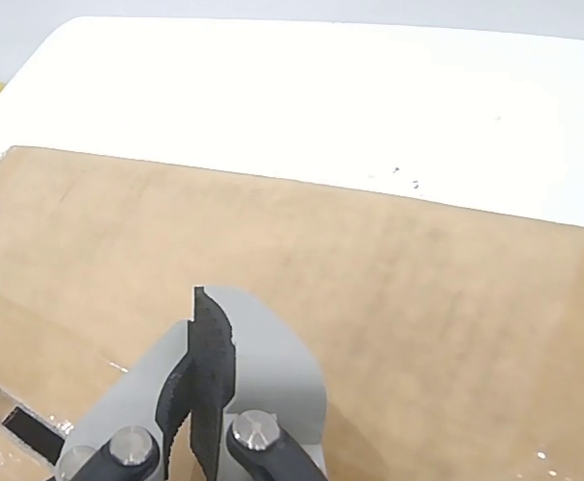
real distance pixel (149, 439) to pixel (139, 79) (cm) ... 55.0
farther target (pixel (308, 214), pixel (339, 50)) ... pixel (339, 50)
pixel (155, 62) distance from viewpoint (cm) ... 56.2
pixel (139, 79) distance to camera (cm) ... 55.3
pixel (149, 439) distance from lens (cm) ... 7.7
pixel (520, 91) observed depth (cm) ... 38.4
